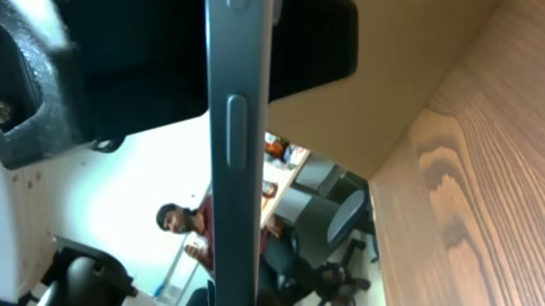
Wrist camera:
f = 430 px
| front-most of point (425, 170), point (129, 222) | point (425, 170) |
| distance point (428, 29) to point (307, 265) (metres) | 2.028 |
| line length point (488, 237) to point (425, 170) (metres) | 0.208 |
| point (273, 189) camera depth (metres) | 2.193 |
